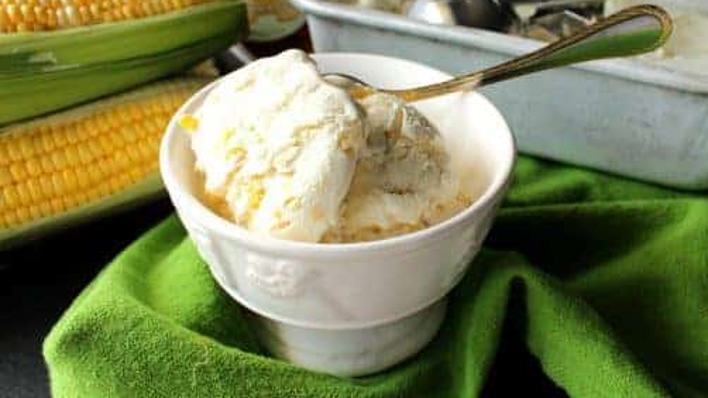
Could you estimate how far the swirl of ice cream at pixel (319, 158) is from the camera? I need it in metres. Somewhere near 0.443 metres.
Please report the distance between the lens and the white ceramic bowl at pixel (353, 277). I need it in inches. The camera is 17.4 inches from the white ceramic bowl at pixel (353, 277).
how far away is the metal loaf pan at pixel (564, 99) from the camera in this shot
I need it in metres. I'd say 0.579 metres.
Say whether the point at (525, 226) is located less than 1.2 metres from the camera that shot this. Yes
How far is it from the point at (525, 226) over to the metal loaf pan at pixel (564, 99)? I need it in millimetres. My estimate is 66 millimetres.
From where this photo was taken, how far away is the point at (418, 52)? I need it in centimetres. About 59.1 centimetres.
